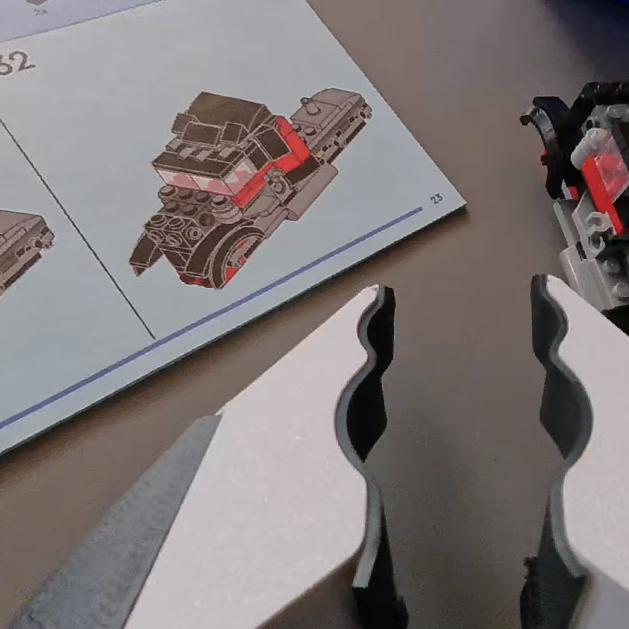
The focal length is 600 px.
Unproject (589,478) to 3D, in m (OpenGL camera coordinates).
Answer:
(0.037, -0.023, -0.074)

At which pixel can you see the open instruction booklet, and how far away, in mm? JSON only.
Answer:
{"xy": [61, 180], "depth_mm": 176}

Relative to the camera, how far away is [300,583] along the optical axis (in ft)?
0.227

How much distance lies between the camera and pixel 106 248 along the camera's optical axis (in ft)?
0.554

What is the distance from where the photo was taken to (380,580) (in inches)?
5.25

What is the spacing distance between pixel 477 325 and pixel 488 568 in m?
0.066

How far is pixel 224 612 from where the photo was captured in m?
0.068

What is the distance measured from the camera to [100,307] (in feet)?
0.532

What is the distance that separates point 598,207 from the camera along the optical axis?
154 mm

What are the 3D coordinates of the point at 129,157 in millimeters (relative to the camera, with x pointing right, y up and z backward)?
(-44, 40, -180)

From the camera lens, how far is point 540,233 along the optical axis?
7.14 inches

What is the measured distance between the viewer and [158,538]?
8.0cm
